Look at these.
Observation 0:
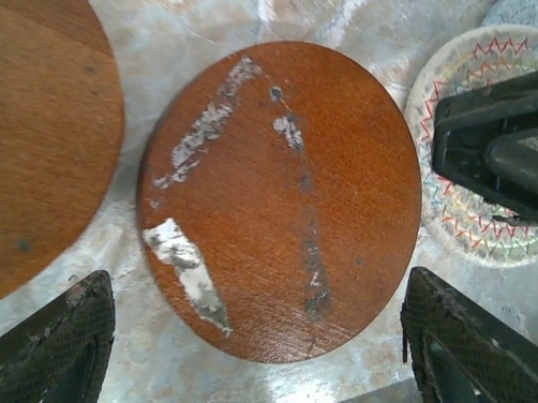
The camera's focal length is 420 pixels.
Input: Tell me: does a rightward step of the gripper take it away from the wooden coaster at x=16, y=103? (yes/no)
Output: yes
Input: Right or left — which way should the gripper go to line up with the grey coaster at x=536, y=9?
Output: right
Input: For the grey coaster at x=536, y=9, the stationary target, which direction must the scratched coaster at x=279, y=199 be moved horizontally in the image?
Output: right
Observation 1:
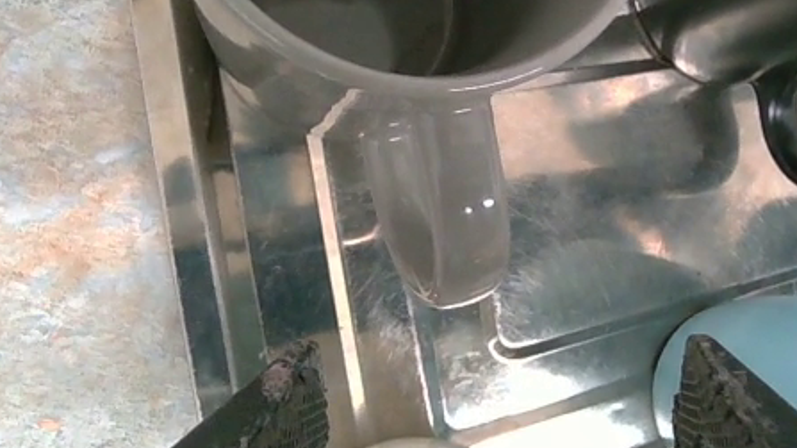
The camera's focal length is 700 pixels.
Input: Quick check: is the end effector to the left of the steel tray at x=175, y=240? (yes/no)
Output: no
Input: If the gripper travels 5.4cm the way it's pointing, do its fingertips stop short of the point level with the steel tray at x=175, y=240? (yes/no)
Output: yes
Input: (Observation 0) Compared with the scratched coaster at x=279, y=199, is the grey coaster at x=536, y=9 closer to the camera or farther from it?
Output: farther
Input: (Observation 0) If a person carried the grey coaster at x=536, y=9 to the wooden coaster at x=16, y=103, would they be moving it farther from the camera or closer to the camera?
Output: closer
